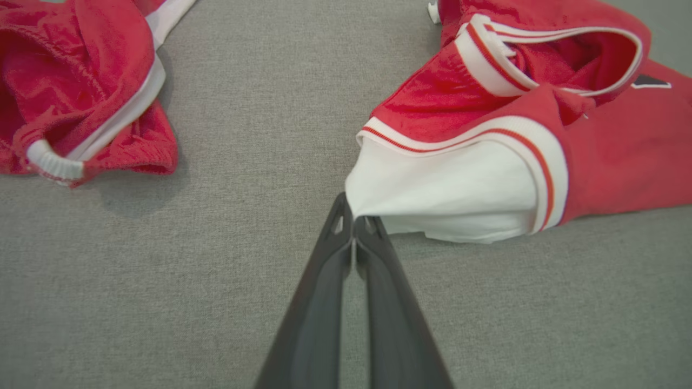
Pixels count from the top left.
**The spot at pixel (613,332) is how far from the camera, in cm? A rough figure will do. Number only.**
17

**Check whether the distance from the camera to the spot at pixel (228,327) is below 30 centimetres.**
Yes.

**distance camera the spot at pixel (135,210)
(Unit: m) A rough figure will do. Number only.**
0.17

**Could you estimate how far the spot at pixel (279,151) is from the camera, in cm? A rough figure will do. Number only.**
19

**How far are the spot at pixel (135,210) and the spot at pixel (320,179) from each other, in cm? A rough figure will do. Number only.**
12

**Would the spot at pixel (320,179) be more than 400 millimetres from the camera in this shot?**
No.

